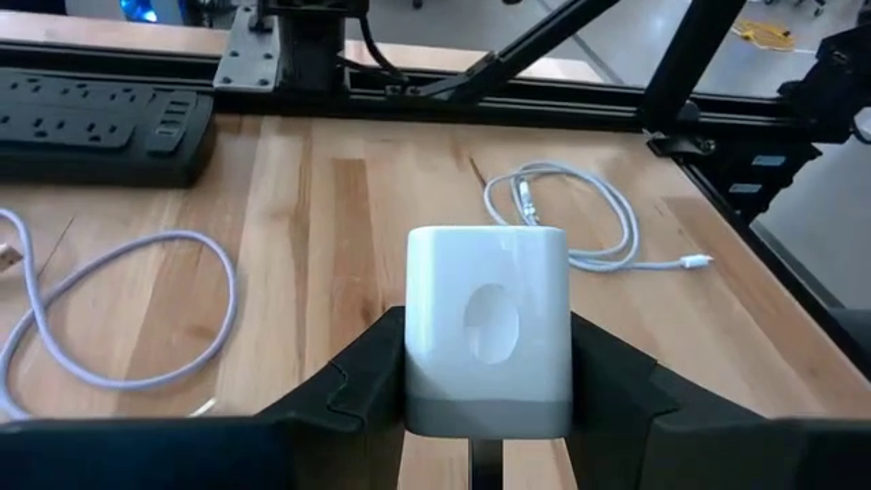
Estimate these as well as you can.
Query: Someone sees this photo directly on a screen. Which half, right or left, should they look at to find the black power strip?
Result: left
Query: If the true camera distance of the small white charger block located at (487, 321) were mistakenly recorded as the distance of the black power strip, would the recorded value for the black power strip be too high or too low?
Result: too low
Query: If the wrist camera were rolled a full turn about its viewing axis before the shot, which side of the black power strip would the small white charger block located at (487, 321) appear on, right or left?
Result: right
